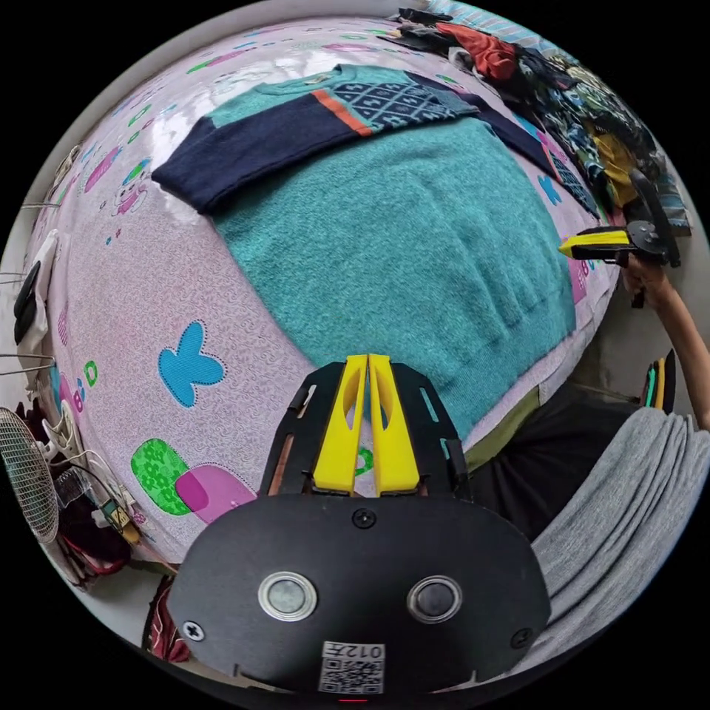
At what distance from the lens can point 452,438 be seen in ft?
0.248

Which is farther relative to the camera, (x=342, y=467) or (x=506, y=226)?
(x=506, y=226)

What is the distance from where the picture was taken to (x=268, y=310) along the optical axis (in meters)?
0.192

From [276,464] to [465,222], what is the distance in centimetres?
29.2

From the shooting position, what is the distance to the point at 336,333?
0.202 metres

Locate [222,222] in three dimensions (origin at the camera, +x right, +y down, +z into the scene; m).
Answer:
(-0.150, -0.151, 0.167)

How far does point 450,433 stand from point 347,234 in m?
0.200

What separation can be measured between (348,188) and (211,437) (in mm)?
327

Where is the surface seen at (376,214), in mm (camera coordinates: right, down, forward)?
(18, -156, 189)

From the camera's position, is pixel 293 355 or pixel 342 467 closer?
pixel 342 467

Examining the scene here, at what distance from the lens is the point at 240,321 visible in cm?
19.5

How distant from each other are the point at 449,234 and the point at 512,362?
0.182 m

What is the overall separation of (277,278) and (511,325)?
0.928ft

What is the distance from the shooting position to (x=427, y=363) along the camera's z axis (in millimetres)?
217

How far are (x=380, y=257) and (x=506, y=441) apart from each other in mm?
314

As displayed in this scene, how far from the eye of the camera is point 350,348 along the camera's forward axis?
205 millimetres

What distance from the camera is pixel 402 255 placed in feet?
0.655

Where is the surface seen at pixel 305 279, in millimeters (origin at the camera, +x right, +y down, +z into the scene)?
(-53, -80, 192)

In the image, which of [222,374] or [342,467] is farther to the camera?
[222,374]

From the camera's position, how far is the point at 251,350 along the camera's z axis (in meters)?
0.201

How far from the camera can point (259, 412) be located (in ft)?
0.686
